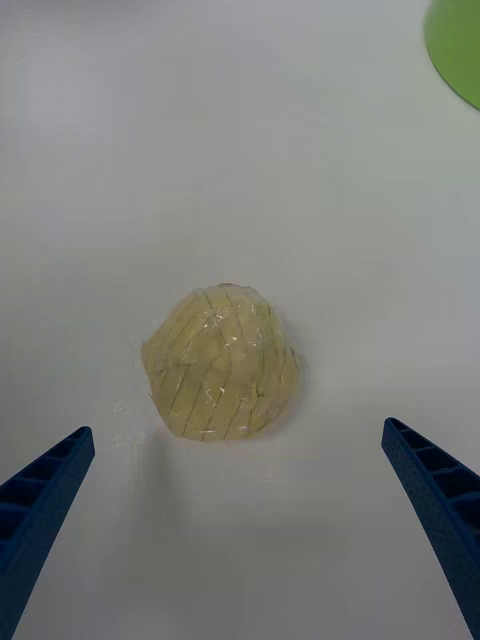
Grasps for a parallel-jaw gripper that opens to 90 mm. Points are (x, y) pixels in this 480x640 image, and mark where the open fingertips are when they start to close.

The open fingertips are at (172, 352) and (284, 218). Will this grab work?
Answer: No

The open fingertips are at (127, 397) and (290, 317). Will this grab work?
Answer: Yes

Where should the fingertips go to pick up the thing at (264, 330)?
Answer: [[119, 384], [316, 349]]

